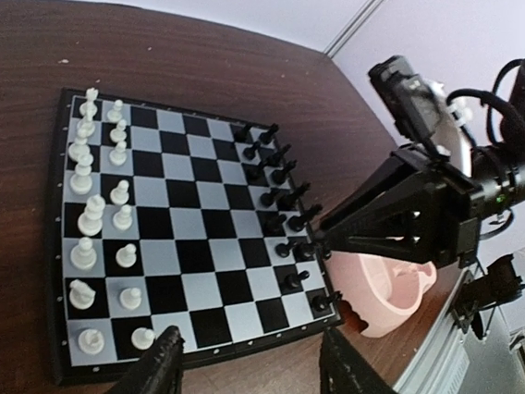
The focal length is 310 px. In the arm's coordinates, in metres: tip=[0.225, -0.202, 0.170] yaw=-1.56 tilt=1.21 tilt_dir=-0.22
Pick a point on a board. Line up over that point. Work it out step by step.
Board: pixel (209, 274)
Spot straight below the gripper: (145, 371)
Offset right in the picture ≈ 0.040 m
Offset up in the picture ≈ 0.090 m
Picture right, in the arm's axes = (cos(yaw), sin(yaw)) = (cos(-1.56), sin(-1.56)) = (0.011, -1.000)
Picture up, in the arm's axes = (-sin(yaw), cos(yaw)) = (1.000, 0.011)
Move = offset right · picture right + offset up · picture up = 0.040 · (0.011, -1.000) + 0.090 · (1.000, 0.011) = (0.090, -0.039) m
Goal = tip + move = (0.225, -0.202) + (0.090, -0.039) = (0.315, -0.241) m
Length of the move = √(0.090² + (-0.039)²) = 0.098 m
Lined up to begin with (within 0.02 m)? 0.098 ≥ 0.02, so no
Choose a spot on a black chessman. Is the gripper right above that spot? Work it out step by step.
Black chessman: pixel (279, 176)
Spot straight below the gripper: (145, 371)
Offset right in the picture ≈ 0.113 m
Offset up in the picture ≈ 0.229 m
Picture right, in the arm's axes = (cos(yaw), sin(yaw)) = (cos(-1.56), sin(-1.56)) = (0.011, -1.000)
Picture up, in the arm's axes = (-sin(yaw), cos(yaw)) = (1.000, 0.011)
Move = offset right · picture right + offset up · picture up = 0.113 · (0.011, -1.000) + 0.229 · (1.000, 0.011) = (0.230, -0.110) m
Goal = tip + move = (0.225, -0.202) + (0.230, -0.110) = (0.455, -0.312) m
Length of the move = √(0.230² + (-0.110)²) = 0.255 m
Lined up (within 0.02 m)? 0.255 ≥ 0.02, so no
